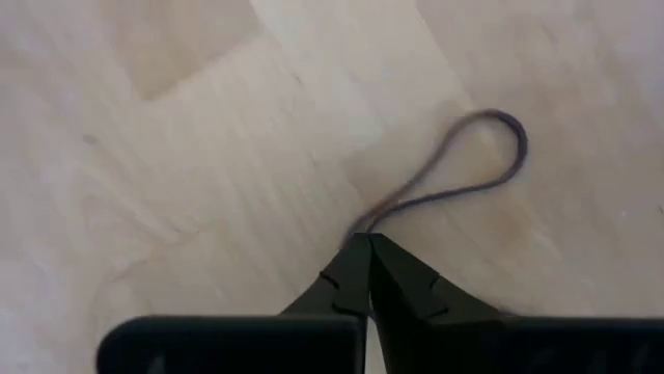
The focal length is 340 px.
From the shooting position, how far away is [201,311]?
11.6 centimetres

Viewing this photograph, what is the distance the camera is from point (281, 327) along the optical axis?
35mm

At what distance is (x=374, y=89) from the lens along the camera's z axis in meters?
0.11

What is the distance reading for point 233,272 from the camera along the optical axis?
0.12 m

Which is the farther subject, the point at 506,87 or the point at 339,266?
the point at 506,87

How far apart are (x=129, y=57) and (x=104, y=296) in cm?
8.4

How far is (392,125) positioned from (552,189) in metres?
0.06

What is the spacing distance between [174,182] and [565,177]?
0.428ft

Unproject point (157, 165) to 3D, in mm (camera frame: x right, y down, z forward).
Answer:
(-61, -8, 116)

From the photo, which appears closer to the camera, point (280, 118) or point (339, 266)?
point (339, 266)

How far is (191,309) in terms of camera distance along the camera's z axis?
0.380 feet

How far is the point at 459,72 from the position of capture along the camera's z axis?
0.11m

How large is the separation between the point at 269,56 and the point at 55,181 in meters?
0.09

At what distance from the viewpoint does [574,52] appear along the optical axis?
108mm

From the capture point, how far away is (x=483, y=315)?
57 mm

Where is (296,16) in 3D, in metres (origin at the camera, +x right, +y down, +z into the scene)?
(-0.013, -0.058, 0.112)

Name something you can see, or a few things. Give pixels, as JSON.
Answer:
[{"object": "thin dark rubber band", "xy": [488, 155]}]
